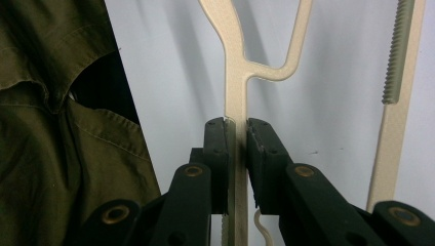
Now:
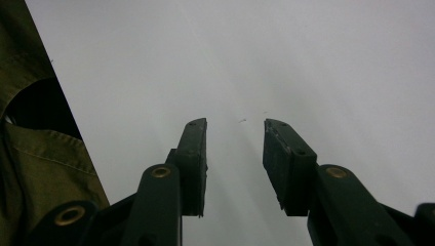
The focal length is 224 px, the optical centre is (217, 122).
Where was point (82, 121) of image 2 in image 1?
[145, 121]
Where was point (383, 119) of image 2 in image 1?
out of view
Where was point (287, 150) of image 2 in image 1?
on the gripper
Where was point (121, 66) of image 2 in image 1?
[191, 67]
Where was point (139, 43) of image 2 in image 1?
[214, 44]
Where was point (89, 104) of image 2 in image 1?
[154, 104]
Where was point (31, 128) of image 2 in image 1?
[90, 106]
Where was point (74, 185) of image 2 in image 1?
[125, 166]
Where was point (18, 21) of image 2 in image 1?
out of view
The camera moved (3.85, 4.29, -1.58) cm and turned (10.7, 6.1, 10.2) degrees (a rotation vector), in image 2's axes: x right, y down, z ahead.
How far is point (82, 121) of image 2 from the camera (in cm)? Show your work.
Match in image 1: (145, 121)
Lens distortion: small
Without the rotation = (145, 121) rotated by (-10.7, -6.1, -10.2) degrees = (121, 180)
Parallax in y = 180 - 121 = 59 px
Pixels from centre = 180 - 122 = 58 px
Depth = (focal length * move down - pixels from centre * move ahead) / parallax = (224 * 4.29 - 58 * (-1.58)) / 59 = (960.96 - (-91.64)) / 59 = 1052.6 / 59 = 17.8 cm
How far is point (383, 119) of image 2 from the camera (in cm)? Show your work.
Match in image 1: out of view, so can't triangulate
Estimated depth ~ 17.3 cm
